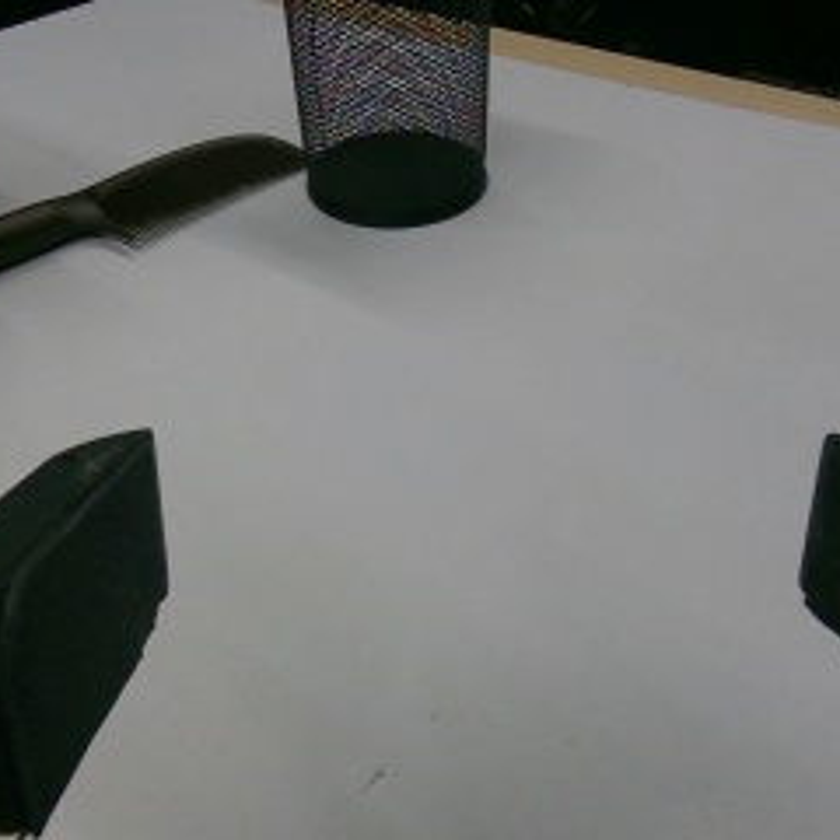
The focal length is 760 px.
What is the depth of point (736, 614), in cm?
18.9
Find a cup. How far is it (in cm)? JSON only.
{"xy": [386, 54], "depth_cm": 27.5}
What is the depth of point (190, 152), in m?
0.37
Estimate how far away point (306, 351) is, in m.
0.27
